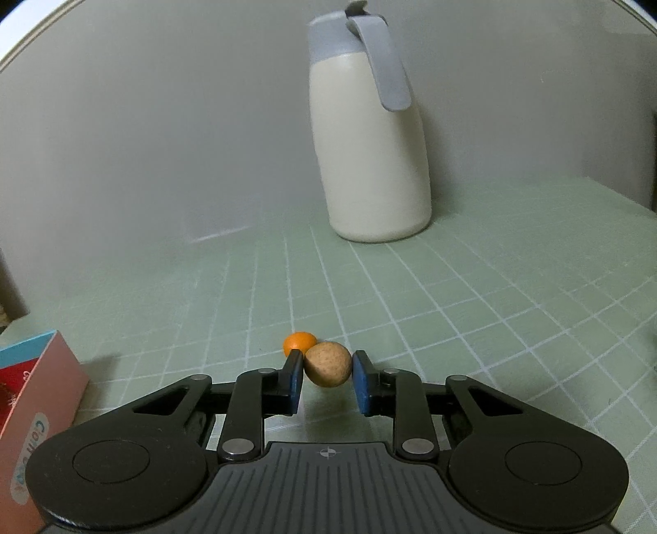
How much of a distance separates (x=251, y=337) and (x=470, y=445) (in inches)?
8.32

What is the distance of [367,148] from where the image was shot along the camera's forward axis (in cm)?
29.3

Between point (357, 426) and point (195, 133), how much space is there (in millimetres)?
428

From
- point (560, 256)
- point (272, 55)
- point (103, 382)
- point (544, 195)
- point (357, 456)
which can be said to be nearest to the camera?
point (357, 456)

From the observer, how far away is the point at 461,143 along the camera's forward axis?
1.408ft

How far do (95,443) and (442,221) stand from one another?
40.0 centimetres

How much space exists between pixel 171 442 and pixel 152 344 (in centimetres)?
24.4

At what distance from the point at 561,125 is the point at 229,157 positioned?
2.035ft

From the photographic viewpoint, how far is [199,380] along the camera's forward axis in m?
0.099

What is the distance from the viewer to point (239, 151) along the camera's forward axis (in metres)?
0.403

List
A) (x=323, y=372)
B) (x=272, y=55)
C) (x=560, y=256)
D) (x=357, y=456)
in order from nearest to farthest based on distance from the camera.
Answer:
(x=357, y=456) < (x=323, y=372) < (x=560, y=256) < (x=272, y=55)

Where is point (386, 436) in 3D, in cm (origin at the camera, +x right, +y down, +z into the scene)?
(3.1, 8.1, 14.7)

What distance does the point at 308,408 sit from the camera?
0.573 ft

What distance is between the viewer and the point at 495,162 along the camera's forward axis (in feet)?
1.466

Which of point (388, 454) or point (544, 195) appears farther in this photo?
point (544, 195)

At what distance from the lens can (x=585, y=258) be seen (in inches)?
9.30

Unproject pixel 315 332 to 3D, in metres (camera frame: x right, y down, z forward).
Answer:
(-0.010, 0.038, 0.238)

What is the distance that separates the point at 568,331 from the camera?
0.562 feet

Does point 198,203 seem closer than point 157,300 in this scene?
No

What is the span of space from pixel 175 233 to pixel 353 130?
1.061 ft

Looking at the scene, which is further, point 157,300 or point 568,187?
point 568,187

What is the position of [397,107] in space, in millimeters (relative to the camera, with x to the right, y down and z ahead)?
(61, -153, 232)

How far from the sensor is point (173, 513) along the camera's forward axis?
4.0 centimetres
